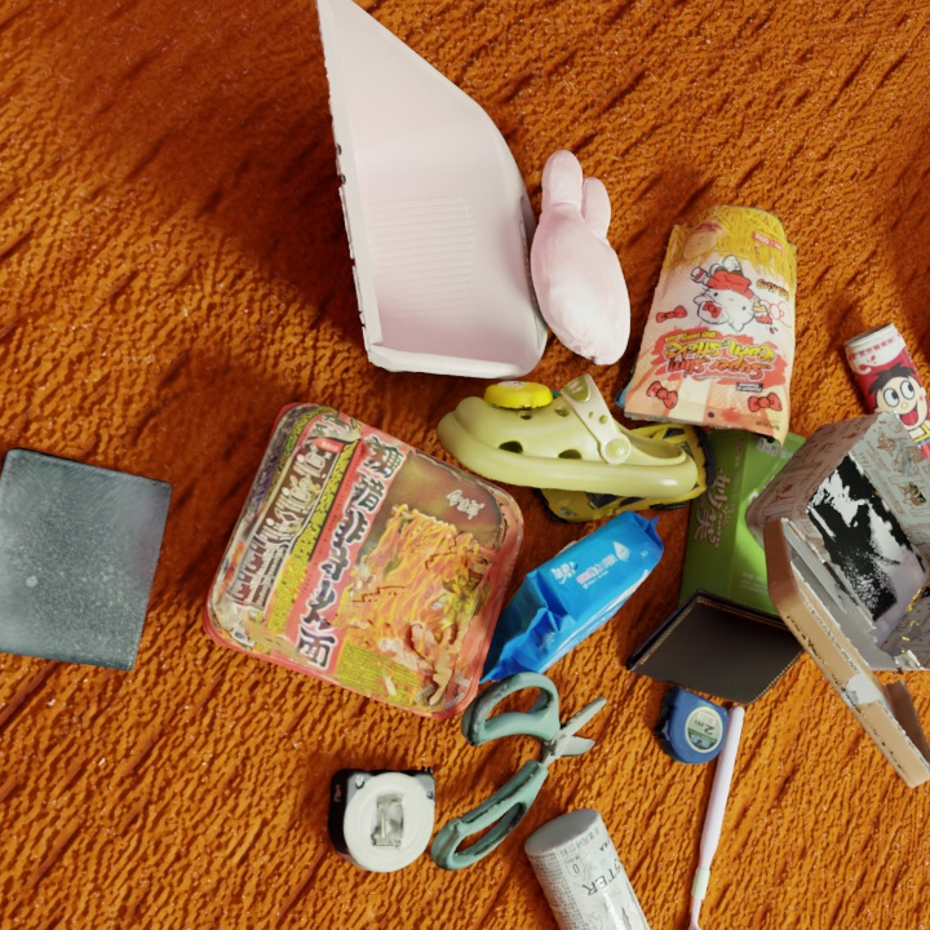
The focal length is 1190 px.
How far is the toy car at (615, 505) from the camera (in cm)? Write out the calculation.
Opposite edges: (537, 491), (705, 467)
True span ≈ 13.2 cm
Span in the image = √((705 - 537)² + (491 - 467)²) = 170 px
Distance from the camera = focal length · true span / span in the image = 1190 · 13.2 / 170 = 92.4 cm
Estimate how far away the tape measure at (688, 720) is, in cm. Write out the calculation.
Opposite edges: (700, 696), (679, 762)
True span ≈ 5.4 cm
Span in the image = √((700 - 679)² + (762 - 696)²) = 69 px
Distance from the camera = focal length · true span / span in the image = 1190 · 5.4 / 69 = 93.1 cm
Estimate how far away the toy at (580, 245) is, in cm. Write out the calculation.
Opposite edges: (556, 150), (598, 365)
True span ≈ 16.8 cm
Span in the image = √((598 - 556)² + (365 - 150)²) = 219 px
Distance from the camera = focal length · true span / span in the image = 1190 · 16.8 / 219 = 91.3 cm
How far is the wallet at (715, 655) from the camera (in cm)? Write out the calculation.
Opposite edges: (627, 666), (802, 652)
True span ≈ 13.6 cm
Span in the image = √((802 - 627)² + (666 - 652)²) = 176 px
Distance from the camera = focal length · true span / span in the image = 1190 · 13.6 / 176 = 92.0 cm
